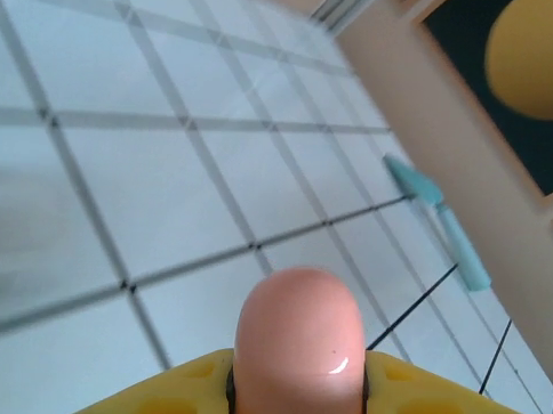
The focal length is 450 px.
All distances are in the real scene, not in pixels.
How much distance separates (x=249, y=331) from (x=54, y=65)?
0.248 meters

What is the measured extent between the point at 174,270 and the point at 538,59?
569mm

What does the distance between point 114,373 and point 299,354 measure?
5.98 inches

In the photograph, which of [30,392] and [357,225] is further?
[357,225]

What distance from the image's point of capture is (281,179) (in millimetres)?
367

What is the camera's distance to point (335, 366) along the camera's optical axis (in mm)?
69

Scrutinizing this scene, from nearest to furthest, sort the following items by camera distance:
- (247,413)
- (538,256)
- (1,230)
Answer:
(247,413) < (1,230) < (538,256)

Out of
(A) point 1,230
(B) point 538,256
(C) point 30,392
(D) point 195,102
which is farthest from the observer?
(B) point 538,256

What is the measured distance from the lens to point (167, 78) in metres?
0.333

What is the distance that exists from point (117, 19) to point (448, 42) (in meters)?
0.488

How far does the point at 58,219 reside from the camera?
0.214 metres

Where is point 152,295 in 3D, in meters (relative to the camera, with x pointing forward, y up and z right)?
(0.226, -0.044, -0.061)

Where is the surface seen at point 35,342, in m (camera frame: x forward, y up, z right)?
(0.178, -0.053, -0.094)

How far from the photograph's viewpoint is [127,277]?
222 mm

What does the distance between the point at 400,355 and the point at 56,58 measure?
12.37 inches

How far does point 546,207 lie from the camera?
1.940 ft

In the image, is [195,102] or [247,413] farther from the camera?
[195,102]

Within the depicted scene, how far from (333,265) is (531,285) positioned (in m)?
0.408

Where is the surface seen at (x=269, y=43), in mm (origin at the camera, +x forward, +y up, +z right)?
(499, 180, -8)

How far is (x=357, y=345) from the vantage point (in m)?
0.075

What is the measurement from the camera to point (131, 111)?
28.8 centimetres

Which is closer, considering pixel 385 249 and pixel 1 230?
pixel 1 230

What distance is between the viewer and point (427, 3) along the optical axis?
65.0cm
